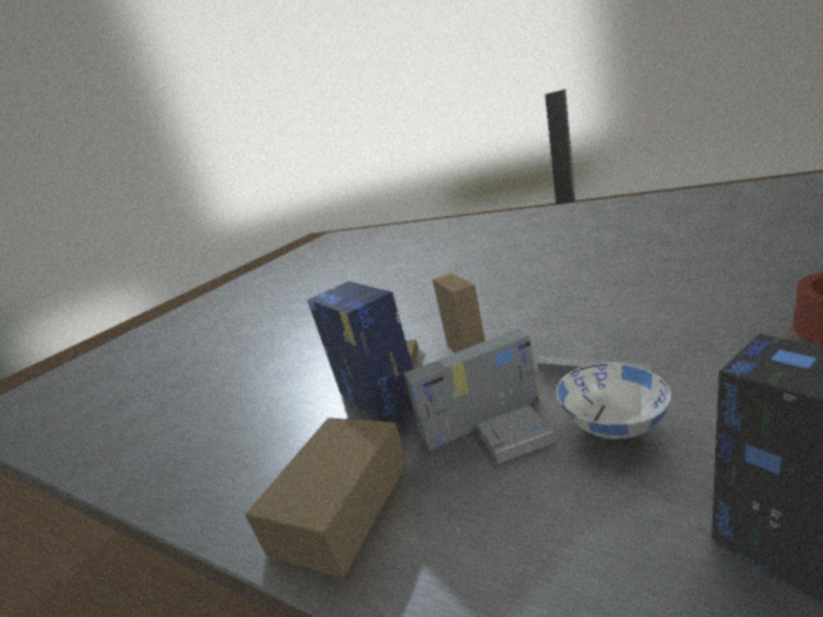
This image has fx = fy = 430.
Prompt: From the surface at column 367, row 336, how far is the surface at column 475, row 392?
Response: 5 inches

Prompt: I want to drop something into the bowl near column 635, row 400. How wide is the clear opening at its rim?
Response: 4 inches

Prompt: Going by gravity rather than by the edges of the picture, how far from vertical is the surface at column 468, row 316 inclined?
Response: 0°

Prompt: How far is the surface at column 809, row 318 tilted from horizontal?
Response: 90°

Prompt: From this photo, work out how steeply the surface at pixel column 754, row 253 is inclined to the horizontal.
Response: 0°

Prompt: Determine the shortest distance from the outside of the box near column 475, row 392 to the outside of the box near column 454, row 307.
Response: 4 inches

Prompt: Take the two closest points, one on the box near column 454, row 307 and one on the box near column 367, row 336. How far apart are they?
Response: 3 inches

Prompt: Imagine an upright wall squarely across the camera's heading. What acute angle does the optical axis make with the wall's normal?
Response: 22°

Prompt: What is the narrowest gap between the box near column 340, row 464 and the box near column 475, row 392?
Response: 1 inch

